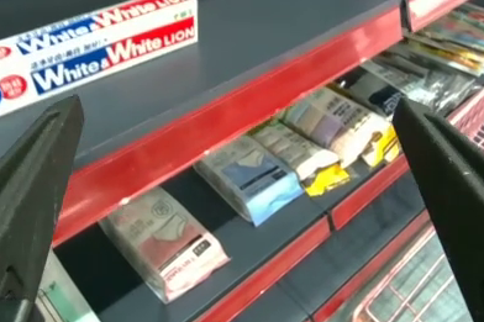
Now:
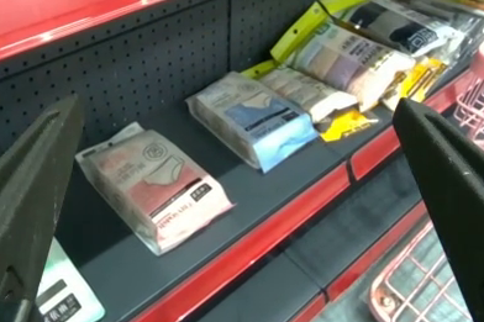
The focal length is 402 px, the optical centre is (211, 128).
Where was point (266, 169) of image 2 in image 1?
[257, 223]
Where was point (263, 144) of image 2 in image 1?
[255, 202]
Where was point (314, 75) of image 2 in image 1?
[301, 132]
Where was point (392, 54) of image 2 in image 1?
[369, 117]
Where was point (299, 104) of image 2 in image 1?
[287, 162]
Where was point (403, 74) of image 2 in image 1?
[379, 134]
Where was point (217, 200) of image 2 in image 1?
[215, 255]
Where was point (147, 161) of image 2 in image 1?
[155, 218]
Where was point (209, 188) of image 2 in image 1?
[208, 244]
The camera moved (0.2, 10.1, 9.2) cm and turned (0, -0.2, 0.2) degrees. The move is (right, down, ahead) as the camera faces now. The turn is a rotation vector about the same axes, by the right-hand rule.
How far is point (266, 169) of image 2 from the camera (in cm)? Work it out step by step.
Same point in image 1: (257, 223)
Lens distortion: small
With the camera's turn undone = (257, 223) rotated by (0, 0.2, -0.2) degrees = (259, 223)
Shift in y = 223 - 169 = 54 px
Pixels from centre = 223 - 128 = 95 px
Depth = (focal length · move down - pixels from centre · move ahead) / shift = (402 · 10.1 - 95 · 9.2) / 54 = (4060.2 - 874) / 54 = 3186.2 / 54 = 59.0 cm
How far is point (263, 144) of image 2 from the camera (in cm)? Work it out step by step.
Same point in image 1: (255, 202)
Lens distortion: small
With the camera's turn undone = (255, 202) rotated by (0, 0.2, -0.2) degrees = (257, 202)
Shift in y = 202 - 144 = 58 px
Pixels from centre = 202 - 128 = 74 px
Depth = (focal length · move down - pixels from centre · move ahead) / shift = (402 · 10.1 - 74 · 9.2) / 58 = (4060.2 - 680.8) / 58 = 3379.4 / 58 = 58.3 cm
